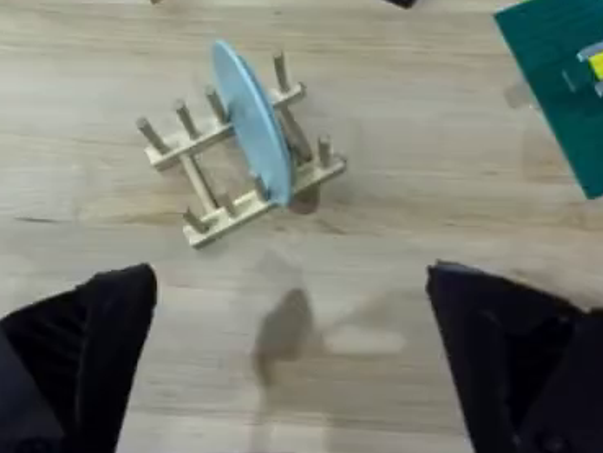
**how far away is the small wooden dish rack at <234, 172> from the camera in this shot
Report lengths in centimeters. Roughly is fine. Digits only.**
46

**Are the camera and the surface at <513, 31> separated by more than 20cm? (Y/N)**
Y

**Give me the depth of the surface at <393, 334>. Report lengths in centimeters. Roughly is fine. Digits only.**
43

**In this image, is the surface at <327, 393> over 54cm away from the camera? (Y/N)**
N

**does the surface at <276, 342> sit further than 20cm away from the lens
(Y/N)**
Y

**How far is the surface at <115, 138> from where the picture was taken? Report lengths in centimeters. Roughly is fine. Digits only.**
47

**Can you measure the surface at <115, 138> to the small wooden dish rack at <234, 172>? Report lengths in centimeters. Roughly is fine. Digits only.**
10

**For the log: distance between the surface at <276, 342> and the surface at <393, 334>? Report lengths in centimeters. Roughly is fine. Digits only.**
8

